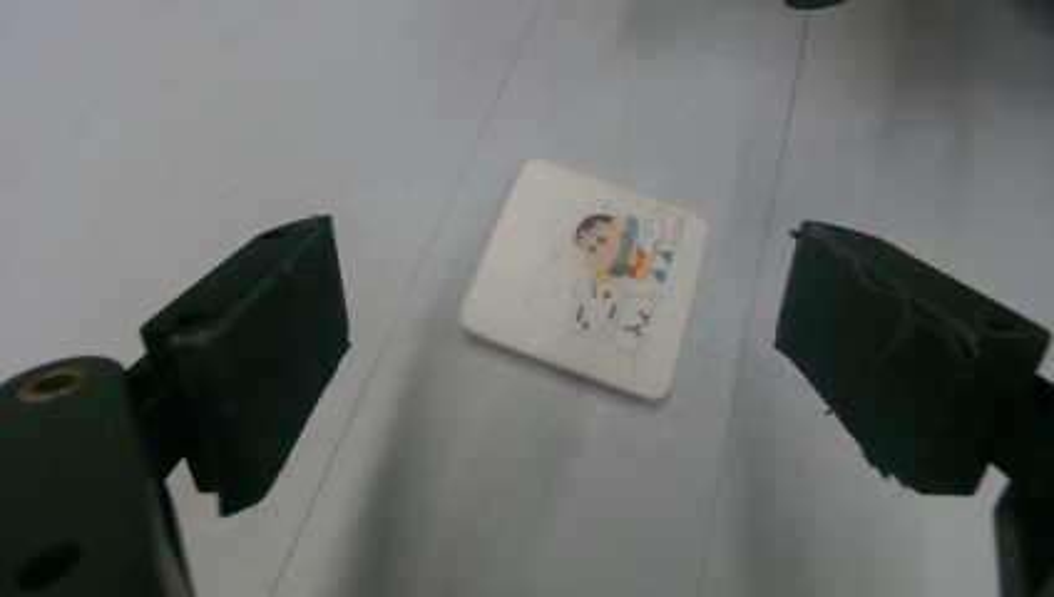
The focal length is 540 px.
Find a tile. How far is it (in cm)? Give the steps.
Pixel: (518, 483)
Edges: (352, 423), (701, 547)
Apparent size = sqrt((701 - 352)**2 + (547 - 423)**2) = 370 px
True size ~ 9.1 cm
Depth = focal length * true size / apparent size = 540 * 9.1 / 370 = 13.3 cm
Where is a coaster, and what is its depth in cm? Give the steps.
Pixel: (580, 297)
Edges: (491, 242), (690, 314)
Apparent size = sqrt((690 - 491)**2 + (314 - 242)**2) = 212 px
True size ~ 5.9 cm
Depth = focal length * true size / apparent size = 540 * 5.9 / 212 = 15.0 cm
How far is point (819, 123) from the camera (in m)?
0.182
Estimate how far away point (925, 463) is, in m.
0.067
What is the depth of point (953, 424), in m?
0.064
